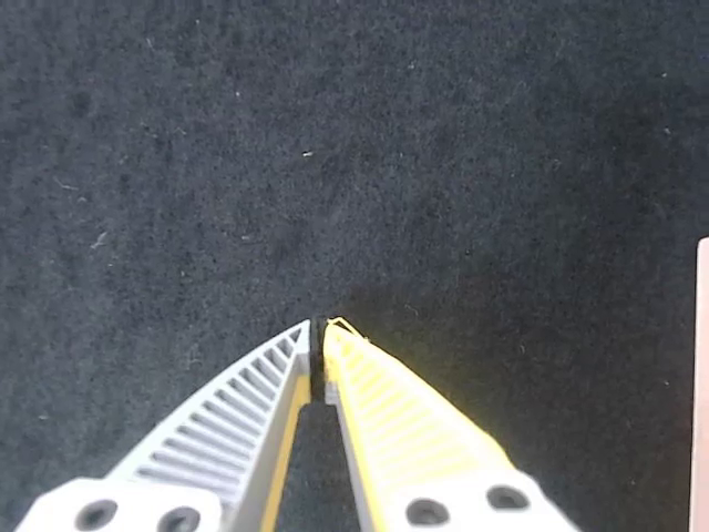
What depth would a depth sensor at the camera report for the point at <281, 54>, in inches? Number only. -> 5.7
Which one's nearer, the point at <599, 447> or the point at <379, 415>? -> point at <379, 415>
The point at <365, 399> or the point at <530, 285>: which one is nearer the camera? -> point at <365, 399>
